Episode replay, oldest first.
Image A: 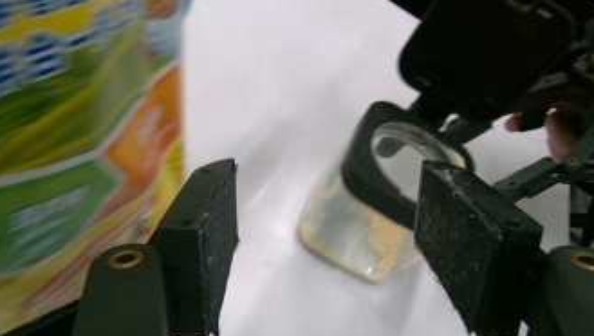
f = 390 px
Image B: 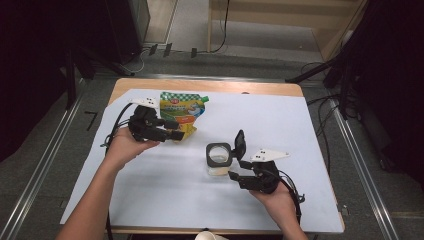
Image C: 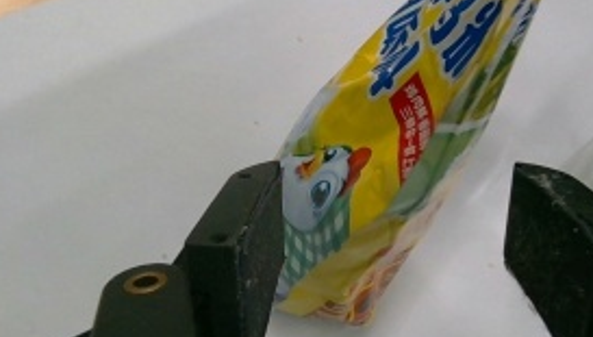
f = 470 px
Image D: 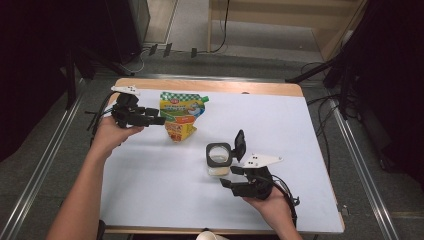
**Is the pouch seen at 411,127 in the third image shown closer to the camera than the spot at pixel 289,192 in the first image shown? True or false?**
true

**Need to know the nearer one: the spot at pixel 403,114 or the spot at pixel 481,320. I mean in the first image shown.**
the spot at pixel 481,320

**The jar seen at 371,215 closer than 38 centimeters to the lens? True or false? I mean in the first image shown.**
true

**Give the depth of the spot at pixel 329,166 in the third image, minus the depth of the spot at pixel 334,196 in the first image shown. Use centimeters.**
-9.1 centimeters

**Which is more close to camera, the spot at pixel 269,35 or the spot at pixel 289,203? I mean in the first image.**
the spot at pixel 289,203

